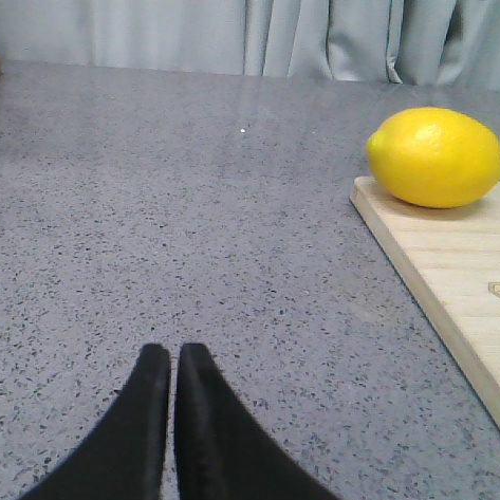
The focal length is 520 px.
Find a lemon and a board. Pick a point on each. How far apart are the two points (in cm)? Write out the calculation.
Lemon: pixel (433, 158), depth ≈ 32.0 cm
Board: pixel (450, 254), depth ≈ 31.4 cm
Offset across the image ≈ 5.9 cm
Depth offset = 32.0 - 31.4 = 0.6 cm
Straight-line distance = √(offset across the image² + depth offset²) = √(5.9² + 0.6²) = 5.9 cm
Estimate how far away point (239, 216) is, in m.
0.376
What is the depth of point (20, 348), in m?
0.256
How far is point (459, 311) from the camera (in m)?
0.270
